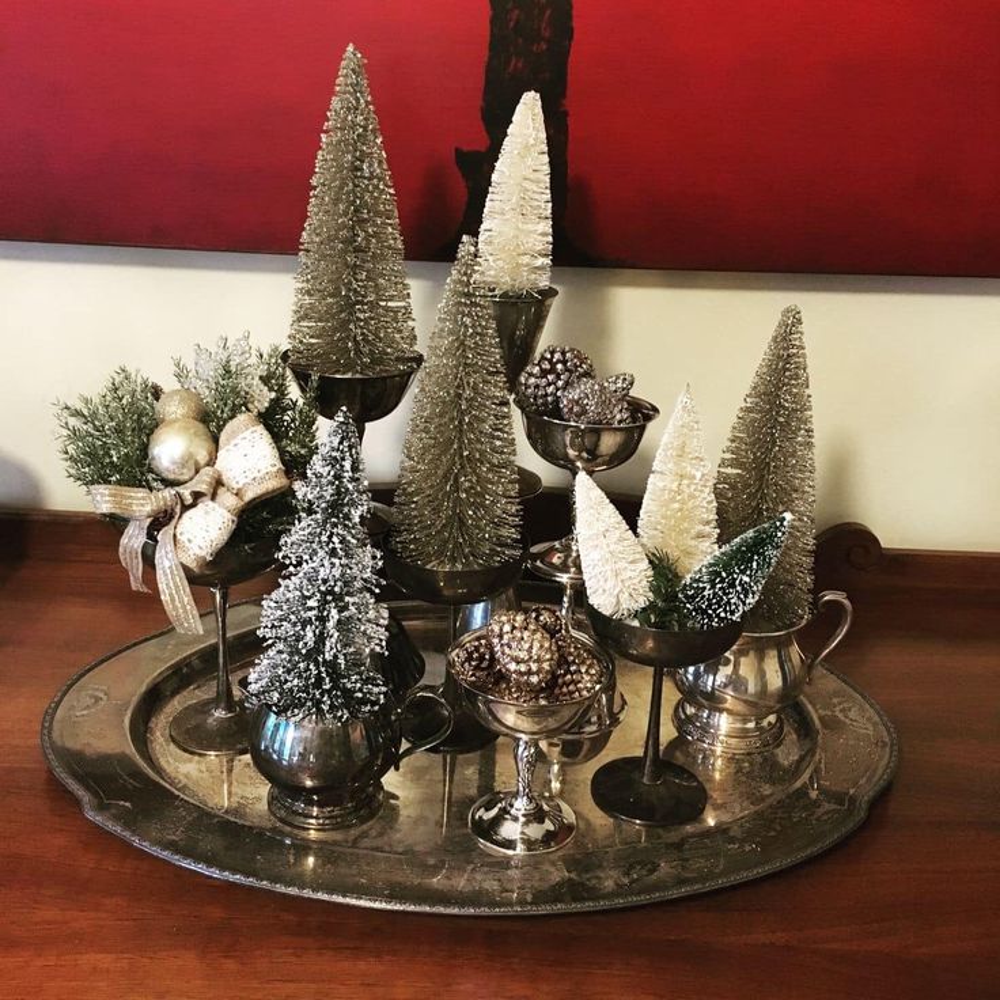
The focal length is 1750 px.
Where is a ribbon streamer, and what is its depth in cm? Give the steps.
Location: (165, 540)
Edge pixels: (144, 489), (185, 633)
Span in the image = sqrt((185 - 144)**2 + (633 - 489)**2) = 150 px
Physical span ~ 8.9 cm
Depth = focal length * physical span / span in the image = 1750 * 8.9 / 150 = 103.8 cm
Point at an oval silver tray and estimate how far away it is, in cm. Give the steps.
Location: (443, 794)
Edge pixels: (56, 773), (864, 814)
Span in the image = sqrt((864 - 56)**2 + (814 - 773)**2) = 809 px
Physical span ~ 49.2 cm
Depth = focal length * physical span / span in the image = 1750 * 49.2 / 809 = 106.4 cm
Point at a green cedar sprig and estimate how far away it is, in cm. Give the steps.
Location: (110, 432)
Edge pixels: (93, 485), (131, 371)
Span in the image = sqrt((131 - 93)**2 + (485 - 371)**2) = 120 px
Physical span ~ 7.2 cm
Depth = focal length * physical span / span in the image = 1750 * 7.2 / 120 = 105.0 cm
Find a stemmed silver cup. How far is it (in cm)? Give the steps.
Location: (527, 730)
Edge pixels: (481, 629), (522, 852)
Span in the image = sqrt((522 - 481)**2 + (852 - 629)**2) = 227 px
Physical span ~ 13.5 cm
Depth = focal length * physical span / span in the image = 1750 * 13.5 / 227 = 104.1 cm
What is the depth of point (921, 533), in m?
1.38
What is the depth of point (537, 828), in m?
1.05
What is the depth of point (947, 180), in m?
1.24
